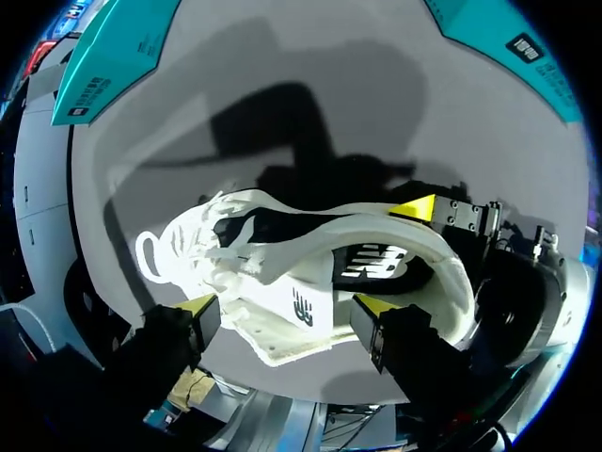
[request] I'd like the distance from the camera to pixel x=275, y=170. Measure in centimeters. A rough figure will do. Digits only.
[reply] 19
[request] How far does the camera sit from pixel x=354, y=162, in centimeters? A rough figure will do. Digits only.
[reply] 17
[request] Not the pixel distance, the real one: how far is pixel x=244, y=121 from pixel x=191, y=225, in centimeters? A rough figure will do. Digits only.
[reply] 12
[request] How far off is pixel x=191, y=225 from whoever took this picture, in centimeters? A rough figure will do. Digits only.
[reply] 16
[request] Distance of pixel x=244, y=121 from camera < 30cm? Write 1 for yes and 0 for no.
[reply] 1
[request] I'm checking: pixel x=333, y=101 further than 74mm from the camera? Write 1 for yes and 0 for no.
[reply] 1
